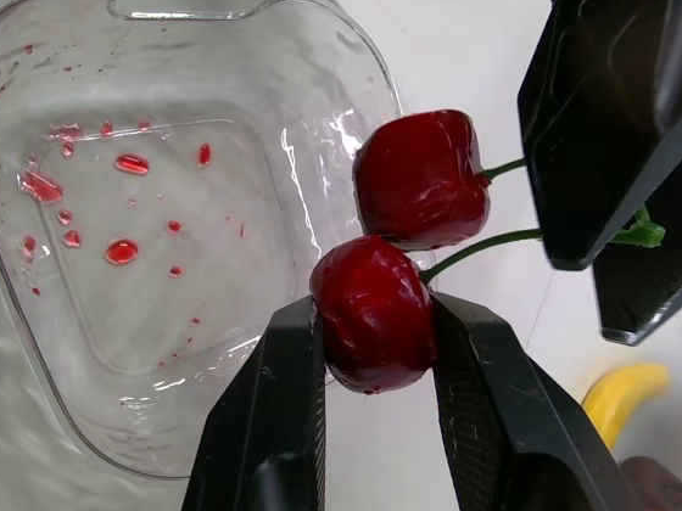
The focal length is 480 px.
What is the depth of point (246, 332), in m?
0.228
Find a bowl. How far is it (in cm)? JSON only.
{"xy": [155, 159], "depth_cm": 20.5}
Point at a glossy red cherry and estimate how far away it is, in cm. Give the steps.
Pixel: (374, 302)
Edge pixels: (359, 239), (391, 390)
Size in the image = sqrt((391 - 359)**2 + (390 - 239)**2) = 154 px
Physical size ~ 3.0 cm
Depth = focal length * physical size / size in the image = 480 * 3.0 / 154 = 9.4 cm
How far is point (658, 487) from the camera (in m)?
0.440
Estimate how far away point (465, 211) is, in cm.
9.6
